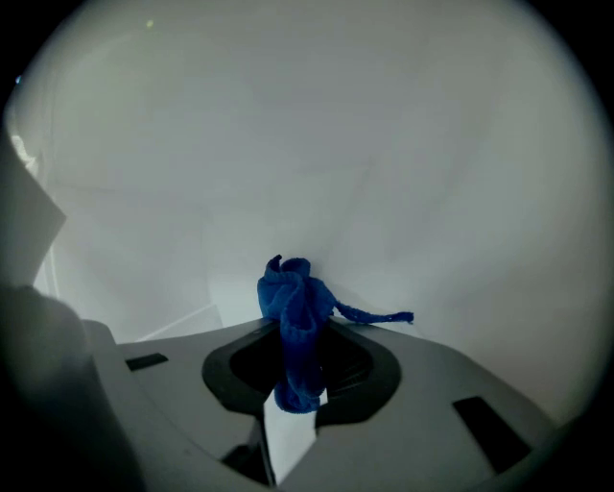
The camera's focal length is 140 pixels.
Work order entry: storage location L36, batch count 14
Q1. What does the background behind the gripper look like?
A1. Plain, pale and whitish

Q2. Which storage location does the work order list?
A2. L36

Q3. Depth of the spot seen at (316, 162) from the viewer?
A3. 11.7 cm

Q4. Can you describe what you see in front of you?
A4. A crumpled piece of blue fabric sits at the dark opening in the middle of a grey gripper, with a thin strand trailing off to the right. Behind it is a plain, pale background, and the corners of the view are dark.

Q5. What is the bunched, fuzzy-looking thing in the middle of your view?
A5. A piece of blue cloth

